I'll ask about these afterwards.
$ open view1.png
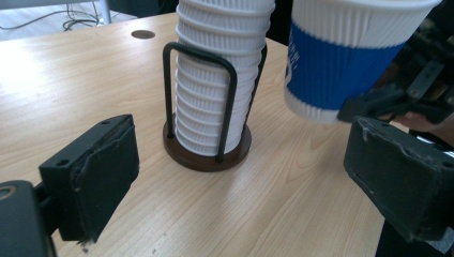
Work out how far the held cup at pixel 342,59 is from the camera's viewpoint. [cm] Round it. 14 centimeters
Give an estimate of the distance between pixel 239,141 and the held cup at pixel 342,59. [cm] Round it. 16 centimeters
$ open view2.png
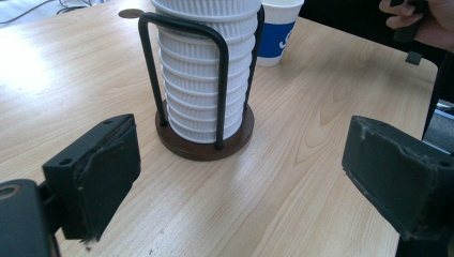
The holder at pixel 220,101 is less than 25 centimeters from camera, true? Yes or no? yes
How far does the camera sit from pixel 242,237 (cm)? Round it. 18 centimeters
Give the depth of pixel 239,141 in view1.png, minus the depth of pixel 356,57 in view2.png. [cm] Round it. -13 centimeters
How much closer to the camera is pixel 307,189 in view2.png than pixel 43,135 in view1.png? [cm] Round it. 4 centimeters
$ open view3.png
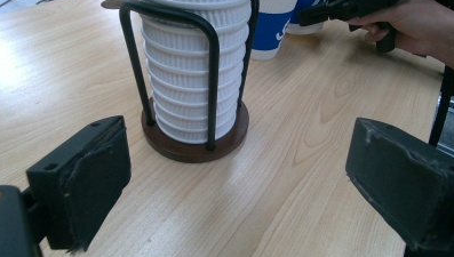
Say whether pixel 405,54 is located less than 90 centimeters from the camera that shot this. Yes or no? yes
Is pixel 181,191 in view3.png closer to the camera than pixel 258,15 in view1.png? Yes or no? no
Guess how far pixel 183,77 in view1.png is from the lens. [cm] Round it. 21 centimeters
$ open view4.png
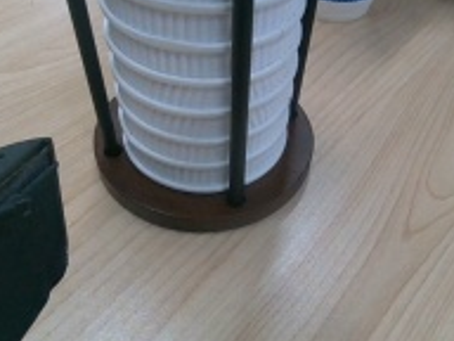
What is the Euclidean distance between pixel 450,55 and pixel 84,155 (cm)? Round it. 24 centimeters
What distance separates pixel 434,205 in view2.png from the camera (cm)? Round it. 6 centimeters
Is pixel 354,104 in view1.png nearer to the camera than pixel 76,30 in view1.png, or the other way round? pixel 354,104 in view1.png
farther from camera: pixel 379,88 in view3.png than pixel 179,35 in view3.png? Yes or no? yes
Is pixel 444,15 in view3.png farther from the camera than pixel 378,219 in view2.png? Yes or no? yes
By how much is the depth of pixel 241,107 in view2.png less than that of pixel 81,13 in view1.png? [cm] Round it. 171 centimeters
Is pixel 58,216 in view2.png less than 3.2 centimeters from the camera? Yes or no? no
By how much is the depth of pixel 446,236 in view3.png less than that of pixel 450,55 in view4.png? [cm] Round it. 26 centimeters
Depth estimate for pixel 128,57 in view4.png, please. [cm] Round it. 19 centimeters
